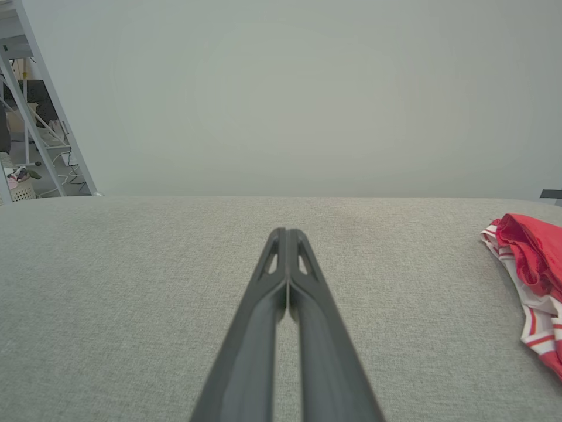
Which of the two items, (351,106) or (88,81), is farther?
(88,81)

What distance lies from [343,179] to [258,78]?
287 mm

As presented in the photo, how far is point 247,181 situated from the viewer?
0.73 m

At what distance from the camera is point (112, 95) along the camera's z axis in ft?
2.27

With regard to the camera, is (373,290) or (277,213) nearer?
(373,290)

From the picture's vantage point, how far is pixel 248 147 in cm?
68.0

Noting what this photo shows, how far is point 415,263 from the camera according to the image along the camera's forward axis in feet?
1.02

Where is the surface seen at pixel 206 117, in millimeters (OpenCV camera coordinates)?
(-175, -217, 666)

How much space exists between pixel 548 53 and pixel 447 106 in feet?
0.57

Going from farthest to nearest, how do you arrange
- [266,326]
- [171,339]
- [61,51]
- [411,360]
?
[61,51]
[171,339]
[411,360]
[266,326]

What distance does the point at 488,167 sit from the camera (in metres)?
0.59

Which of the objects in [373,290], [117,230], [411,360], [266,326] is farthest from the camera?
[117,230]

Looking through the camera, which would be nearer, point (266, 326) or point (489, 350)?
point (266, 326)

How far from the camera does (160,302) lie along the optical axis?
0.28m

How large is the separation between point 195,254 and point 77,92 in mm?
650

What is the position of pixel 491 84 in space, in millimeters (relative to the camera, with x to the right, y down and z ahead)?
(386, -231, 522)

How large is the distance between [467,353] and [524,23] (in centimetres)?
56.1

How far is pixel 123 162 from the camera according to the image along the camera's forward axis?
782 mm

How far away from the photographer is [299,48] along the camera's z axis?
0.56 m

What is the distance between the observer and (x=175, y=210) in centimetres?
45.7

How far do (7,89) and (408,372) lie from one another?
301.8 centimetres

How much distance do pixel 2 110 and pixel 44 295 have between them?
260.8cm

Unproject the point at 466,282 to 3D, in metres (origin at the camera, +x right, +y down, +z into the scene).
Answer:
(0.180, 0.070, 0.281)
